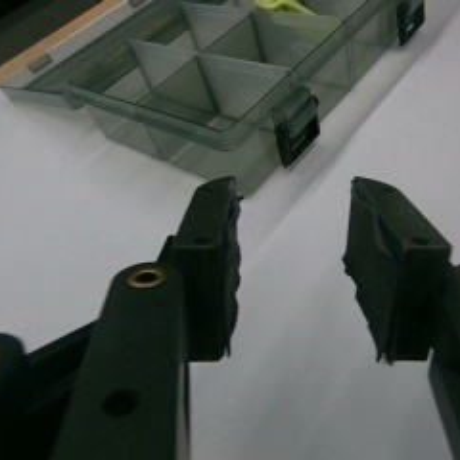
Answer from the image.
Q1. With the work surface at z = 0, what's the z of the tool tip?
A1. about 0.050m

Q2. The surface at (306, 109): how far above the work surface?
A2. about 0.028m

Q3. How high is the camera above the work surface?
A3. about 0.140m

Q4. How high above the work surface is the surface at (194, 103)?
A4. about 0.020m

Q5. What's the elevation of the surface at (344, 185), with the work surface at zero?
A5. about 0.000m

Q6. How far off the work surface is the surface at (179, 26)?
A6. about 0.030m

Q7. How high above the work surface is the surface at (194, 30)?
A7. about 0.025m

